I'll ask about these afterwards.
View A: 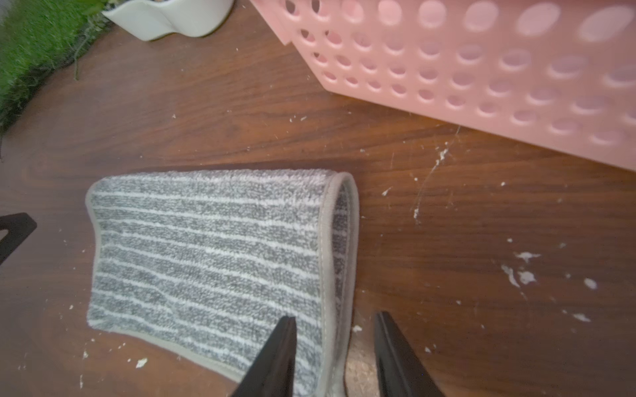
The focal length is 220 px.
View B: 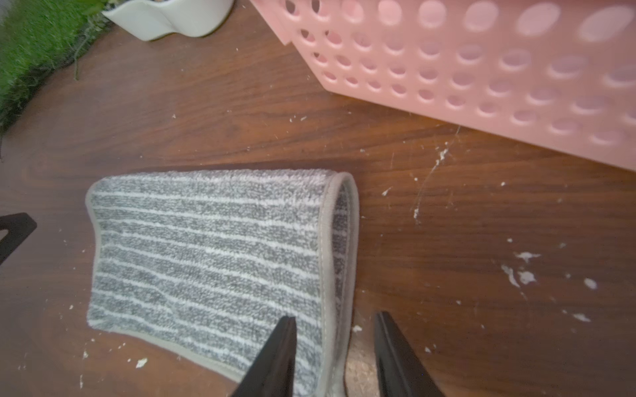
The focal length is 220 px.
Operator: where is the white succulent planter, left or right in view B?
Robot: left
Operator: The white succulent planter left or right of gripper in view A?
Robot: left
